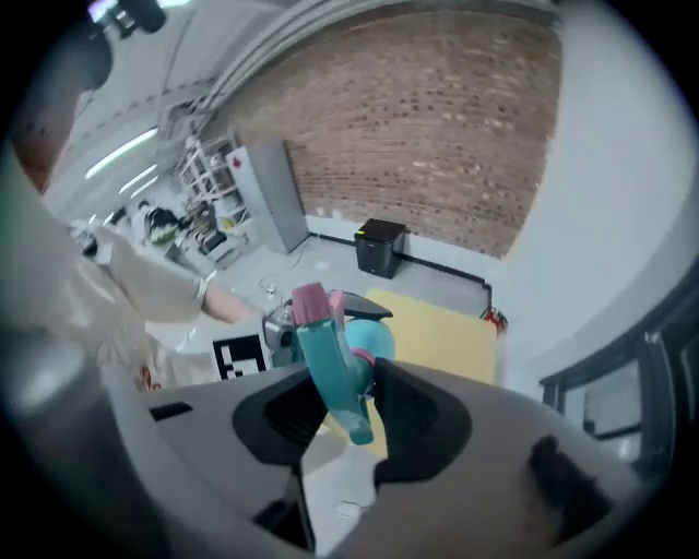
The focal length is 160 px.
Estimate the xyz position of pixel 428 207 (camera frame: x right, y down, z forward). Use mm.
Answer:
(738, -716, 1461)

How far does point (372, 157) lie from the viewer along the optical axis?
139.9cm

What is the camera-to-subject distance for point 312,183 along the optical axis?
2.017 meters

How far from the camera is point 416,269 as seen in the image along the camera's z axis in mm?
1900

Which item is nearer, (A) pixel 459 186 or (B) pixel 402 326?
(B) pixel 402 326

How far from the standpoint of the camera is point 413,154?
1.190 m

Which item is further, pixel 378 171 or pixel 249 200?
pixel 249 200

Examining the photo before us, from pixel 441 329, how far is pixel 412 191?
4.480 feet

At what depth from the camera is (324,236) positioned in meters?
2.601

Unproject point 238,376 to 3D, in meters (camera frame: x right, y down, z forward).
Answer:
(-0.114, 0.095, 0.132)

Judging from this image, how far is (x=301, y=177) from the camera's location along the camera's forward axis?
2.028 metres

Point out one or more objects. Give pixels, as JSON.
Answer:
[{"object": "pink trigger", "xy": [338, 306]}]

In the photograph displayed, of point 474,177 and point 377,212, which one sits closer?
point 474,177

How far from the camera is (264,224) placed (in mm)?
2226

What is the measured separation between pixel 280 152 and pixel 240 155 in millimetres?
522

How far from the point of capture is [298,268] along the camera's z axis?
87.46 inches

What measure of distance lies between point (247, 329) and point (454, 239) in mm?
1858

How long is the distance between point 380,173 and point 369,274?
1120 mm
